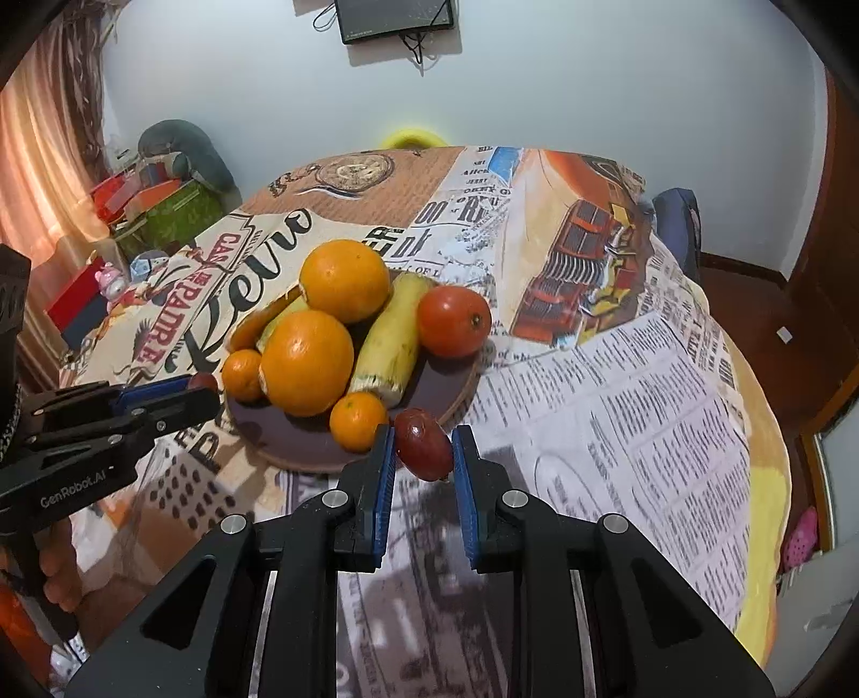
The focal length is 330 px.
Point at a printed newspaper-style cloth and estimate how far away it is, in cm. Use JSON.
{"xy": [621, 413], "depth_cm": 18.6}
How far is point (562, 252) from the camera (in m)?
0.311
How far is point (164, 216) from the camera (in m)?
1.020
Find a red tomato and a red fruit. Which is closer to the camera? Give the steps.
Red tomato: at (455, 321), depth ≈ 19.7 cm
Red fruit: at (424, 451), depth ≈ 11.4 cm
Comparison: 11.4 < 19.7
Answer: red fruit
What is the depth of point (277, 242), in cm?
37.5
